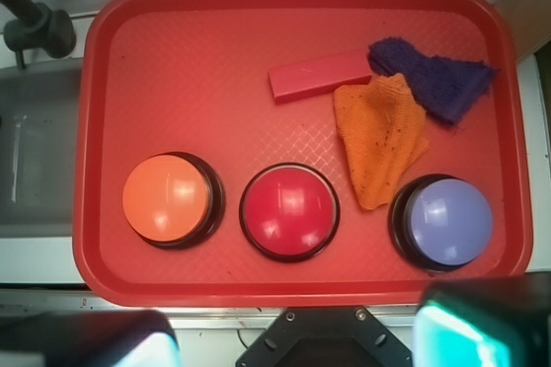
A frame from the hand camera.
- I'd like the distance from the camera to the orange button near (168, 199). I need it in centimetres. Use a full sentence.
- Relative to the camera, the orange button near (168, 199) sits at a depth of 26 centimetres.
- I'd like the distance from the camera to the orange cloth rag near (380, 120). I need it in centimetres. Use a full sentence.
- Relative to the camera, the orange cloth rag near (380, 120) sits at a depth of 26 centimetres.
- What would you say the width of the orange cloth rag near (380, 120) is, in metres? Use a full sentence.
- A grasp on the orange cloth rag near (380, 120) requires a jaw opening of about 0.07 metres.
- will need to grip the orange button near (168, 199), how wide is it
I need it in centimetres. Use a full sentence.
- The width of the orange button near (168, 199) is 7 centimetres.
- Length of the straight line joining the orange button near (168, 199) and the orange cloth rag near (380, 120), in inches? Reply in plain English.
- Straight-line distance, the orange button near (168, 199) to the orange cloth rag near (380, 120): 7 inches.
